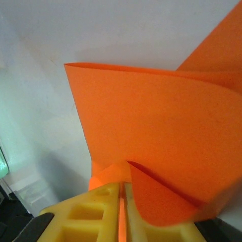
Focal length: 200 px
Need to know the nearer one: the surface at <8, 13> or the paper located at <172, 126>. -> The paper located at <172, 126>
How far back from the lens is the surface at <84, 196>? -> 7.6 centimetres
Calculate the distance from the paper located at <172, 126> to the surface at <40, 91>. -> 10.8 centimetres
I want the one farther from the camera, the surface at <32, 107> or the surface at <87, 156>. -> The surface at <32, 107>
Which is the closer of the two, the surface at <143, 142> or the surface at <40, 91>? -> The surface at <143, 142>
How far are the surface at <8, 13> and the surface at <32, 107> from each other? -> 6.9 centimetres
